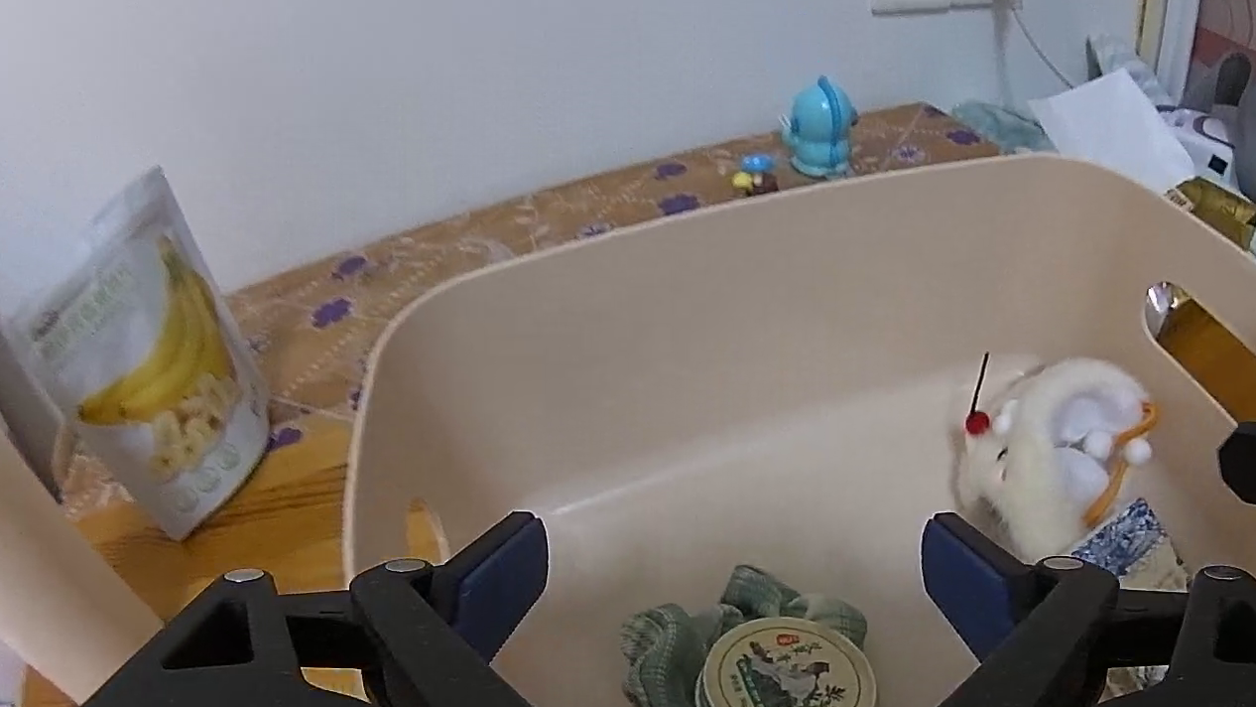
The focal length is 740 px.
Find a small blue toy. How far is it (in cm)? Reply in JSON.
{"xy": [823, 116], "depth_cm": 49.3}
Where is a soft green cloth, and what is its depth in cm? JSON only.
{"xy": [669, 640], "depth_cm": 21.0}
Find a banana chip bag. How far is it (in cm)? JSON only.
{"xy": [140, 353], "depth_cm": 26.4}
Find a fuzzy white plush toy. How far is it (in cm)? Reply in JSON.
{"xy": [1055, 439], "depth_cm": 26.8}
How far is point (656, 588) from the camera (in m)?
0.272
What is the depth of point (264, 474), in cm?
32.7
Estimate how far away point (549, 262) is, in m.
0.245
